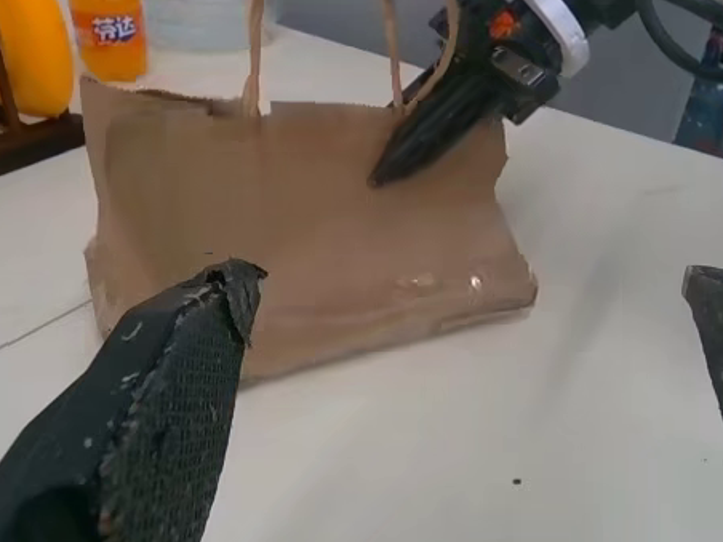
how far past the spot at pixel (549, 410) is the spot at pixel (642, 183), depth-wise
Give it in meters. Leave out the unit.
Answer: 0.182
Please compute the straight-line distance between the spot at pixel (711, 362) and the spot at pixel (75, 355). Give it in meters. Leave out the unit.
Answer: 0.286
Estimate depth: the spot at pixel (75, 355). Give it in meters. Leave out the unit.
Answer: 0.309
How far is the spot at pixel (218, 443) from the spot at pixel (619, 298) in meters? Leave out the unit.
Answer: 0.309
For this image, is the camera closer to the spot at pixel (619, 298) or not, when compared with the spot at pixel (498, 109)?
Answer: No.
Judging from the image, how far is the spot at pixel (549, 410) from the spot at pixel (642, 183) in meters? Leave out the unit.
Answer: 0.260
